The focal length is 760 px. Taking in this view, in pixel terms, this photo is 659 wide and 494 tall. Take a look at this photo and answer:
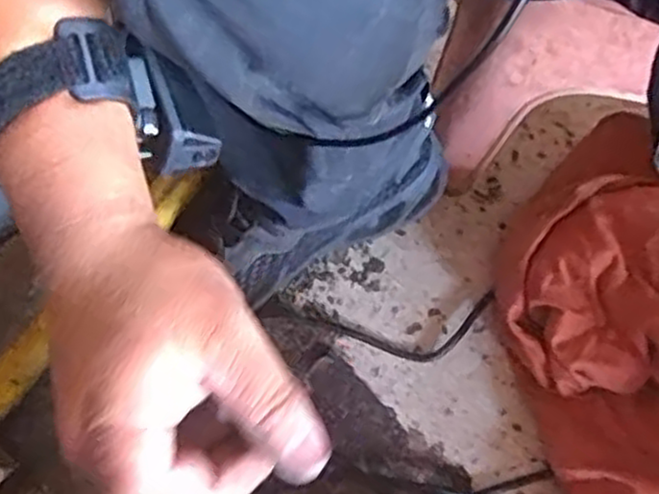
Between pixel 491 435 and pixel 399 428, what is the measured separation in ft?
0.21

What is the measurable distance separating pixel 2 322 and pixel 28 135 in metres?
0.32

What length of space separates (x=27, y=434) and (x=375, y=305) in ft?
0.90

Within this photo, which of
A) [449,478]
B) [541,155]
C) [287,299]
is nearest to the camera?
[449,478]

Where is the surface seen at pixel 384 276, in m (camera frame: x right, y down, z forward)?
(0.041, 0.023, 0.593)

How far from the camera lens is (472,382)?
0.56 metres

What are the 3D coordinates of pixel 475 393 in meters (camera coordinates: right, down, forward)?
(0.105, 0.107, 0.557)

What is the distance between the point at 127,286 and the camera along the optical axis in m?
0.26

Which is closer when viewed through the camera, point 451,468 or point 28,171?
point 28,171

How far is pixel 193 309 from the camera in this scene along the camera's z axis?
10.38 inches

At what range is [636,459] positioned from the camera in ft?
1.64

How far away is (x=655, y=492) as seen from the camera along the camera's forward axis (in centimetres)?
47.7

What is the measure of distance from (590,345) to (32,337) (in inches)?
14.90

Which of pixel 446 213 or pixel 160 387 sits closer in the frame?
pixel 160 387

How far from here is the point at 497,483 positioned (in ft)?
1.74

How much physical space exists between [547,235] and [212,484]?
0.35 meters

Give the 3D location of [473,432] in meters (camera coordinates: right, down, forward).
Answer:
(0.101, 0.132, 0.543)

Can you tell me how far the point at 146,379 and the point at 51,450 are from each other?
31.6 cm

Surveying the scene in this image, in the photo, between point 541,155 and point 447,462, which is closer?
point 447,462

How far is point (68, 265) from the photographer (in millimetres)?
271

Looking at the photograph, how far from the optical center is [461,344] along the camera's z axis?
1.869 ft

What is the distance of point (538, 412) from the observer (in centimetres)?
55.1

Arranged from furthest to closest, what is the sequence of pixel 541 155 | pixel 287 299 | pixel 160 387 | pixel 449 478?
pixel 541 155 > pixel 287 299 > pixel 449 478 > pixel 160 387
